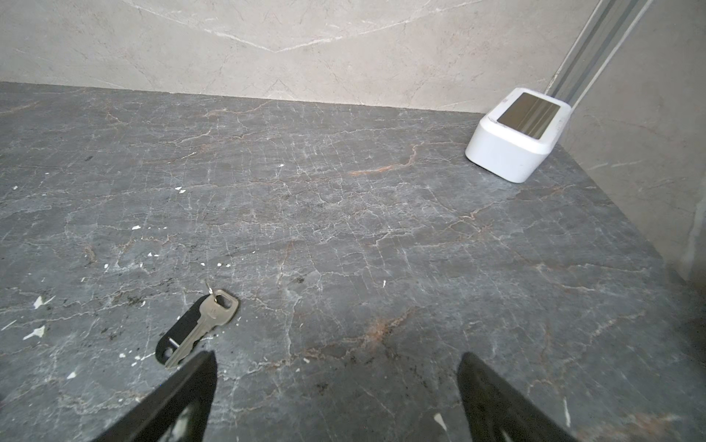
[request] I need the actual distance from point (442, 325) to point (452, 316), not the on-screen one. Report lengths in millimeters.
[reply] 12 mm.
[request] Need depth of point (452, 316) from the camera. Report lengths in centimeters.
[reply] 18.6 cm.
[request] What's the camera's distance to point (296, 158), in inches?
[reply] 11.9 in.
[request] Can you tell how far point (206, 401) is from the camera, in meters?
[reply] 0.080 m.
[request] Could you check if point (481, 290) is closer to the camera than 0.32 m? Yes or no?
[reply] Yes.
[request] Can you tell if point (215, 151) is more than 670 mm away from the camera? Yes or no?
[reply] No.
